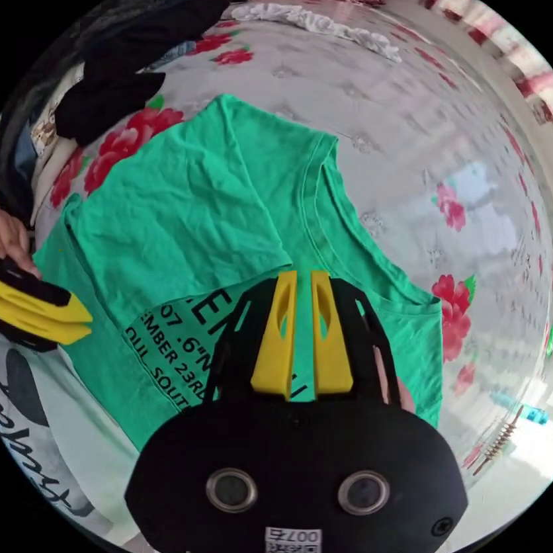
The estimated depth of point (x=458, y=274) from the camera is 19 cm.
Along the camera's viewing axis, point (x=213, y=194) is 18 cm out.
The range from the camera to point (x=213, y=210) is 18 cm.
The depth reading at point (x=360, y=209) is 19 cm.
